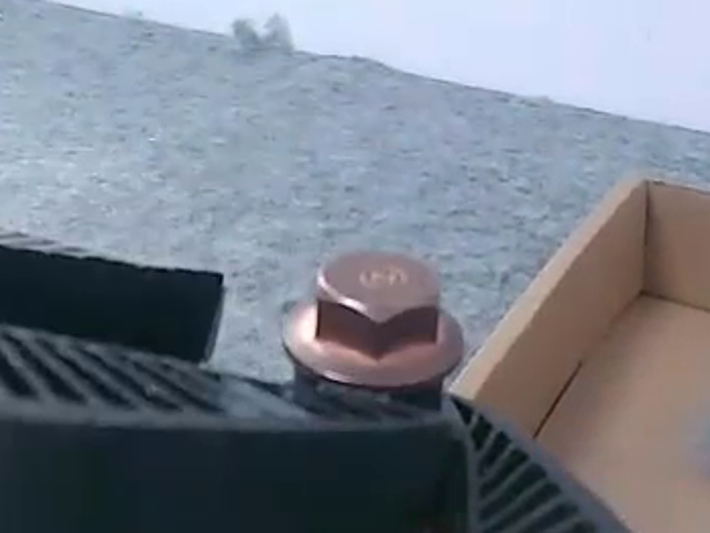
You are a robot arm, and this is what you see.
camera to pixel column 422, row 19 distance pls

46.0 centimeters, roughly.

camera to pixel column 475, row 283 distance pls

29.3 centimeters, roughly.

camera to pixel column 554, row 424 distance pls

23.4 centimeters, roughly.

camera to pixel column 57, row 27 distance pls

53.0 centimeters, roughly.

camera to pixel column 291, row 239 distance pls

32.0 centimeters, roughly.

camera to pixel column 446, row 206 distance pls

33.8 centimeters, roughly.

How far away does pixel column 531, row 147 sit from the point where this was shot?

That's 38.3 centimeters.

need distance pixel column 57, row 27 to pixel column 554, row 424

Just about 41.0 centimeters.

